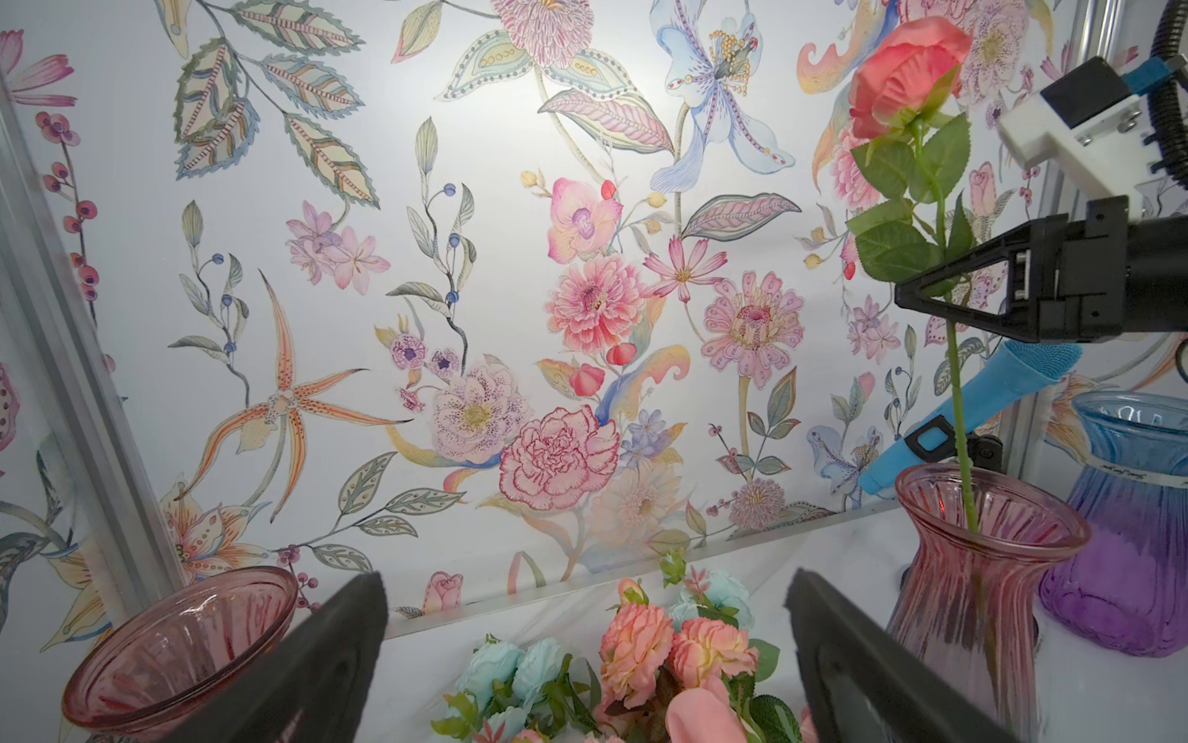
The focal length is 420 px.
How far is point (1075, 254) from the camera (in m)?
0.231
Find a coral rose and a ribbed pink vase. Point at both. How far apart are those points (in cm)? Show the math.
Coral rose: pixel (907, 77), depth ≈ 24.1 cm
Ribbed pink vase: pixel (984, 560), depth ≈ 26.4 cm
Gap across the image ≈ 28.1 cm
Depth gap = 26.4 - 24.1 = 2.3 cm
Distance = √(gap across the image² + depth gap²) = √(28.1² + 2.3²) = 28.2 cm
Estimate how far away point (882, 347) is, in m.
0.612
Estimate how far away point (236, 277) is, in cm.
41.3
